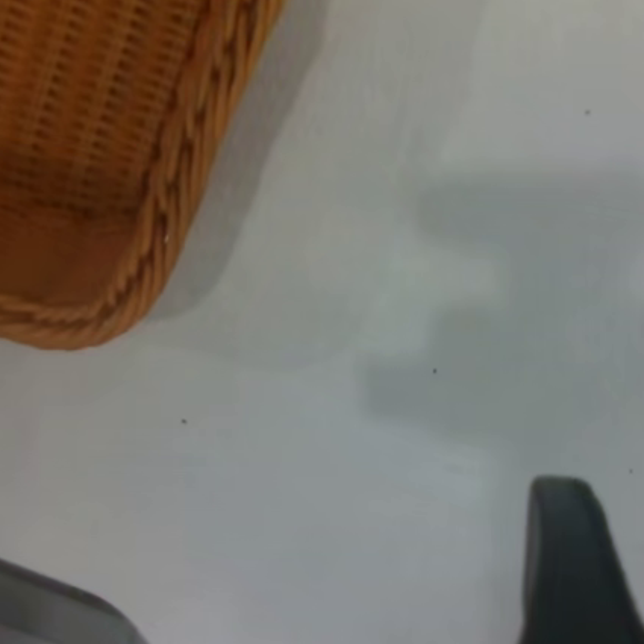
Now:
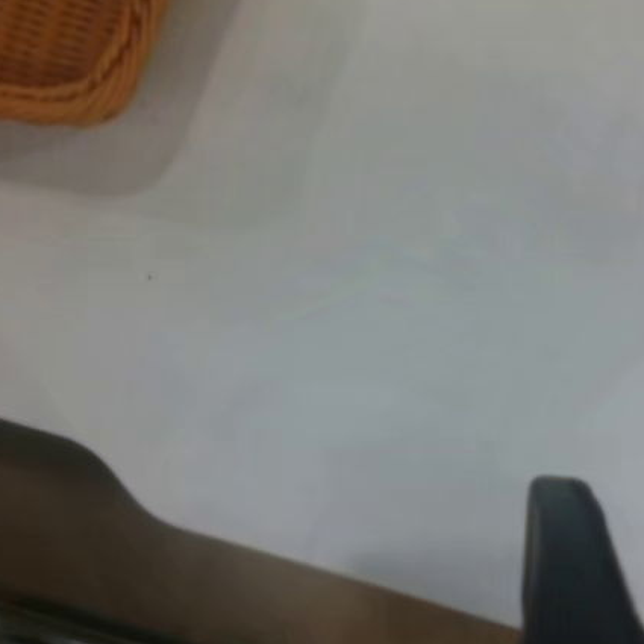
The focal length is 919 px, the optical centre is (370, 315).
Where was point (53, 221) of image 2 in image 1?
[77, 350]
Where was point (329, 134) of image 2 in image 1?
[407, 258]
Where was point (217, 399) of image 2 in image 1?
[259, 566]
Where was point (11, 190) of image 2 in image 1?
hidden
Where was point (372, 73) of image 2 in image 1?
[467, 181]
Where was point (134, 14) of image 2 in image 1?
[158, 212]
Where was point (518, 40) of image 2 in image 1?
out of view
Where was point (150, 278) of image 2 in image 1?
[188, 423]
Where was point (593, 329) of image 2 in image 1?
out of view
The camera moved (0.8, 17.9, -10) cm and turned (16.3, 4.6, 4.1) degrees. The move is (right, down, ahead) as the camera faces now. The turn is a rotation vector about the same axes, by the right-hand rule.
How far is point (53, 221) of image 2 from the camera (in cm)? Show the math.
In image 1: (77, 350)
Lens distortion: small
Without the rotation = (77, 350) rotated by (-16.3, -4.6, -4.1) degrees = (-13, 654)
Disparity in y = 654 − 221 = 433 px
Pixels from centre = 654 − 315 = 339 px
Depth = (focal length × move down − pixels from centre × move ahead) / disparity = (919 × 17.9 − 339 × (-10)) / 433 = (16450.1 − (-3390)) / 433 = 19840.1 / 433 = 45.8 cm
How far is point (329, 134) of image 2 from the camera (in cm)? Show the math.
In image 1: (407, 258)
Lens distortion: small
Without the rotation = (407, 258) rotated by (-16.3, -4.6, -4.1) degrees = (338, 523)
Disparity in y = 523 − 134 = 389 px
Pixels from centre = 523 − 315 = 208 px
Depth = (focal length × move down − pixels from centre × move ahead) / disparity = (919 × 17.9 − 208 × (-10)) / 389 = (16450.1 − (-2080)) / 389 = 18530.1 / 389 = 47.6 cm
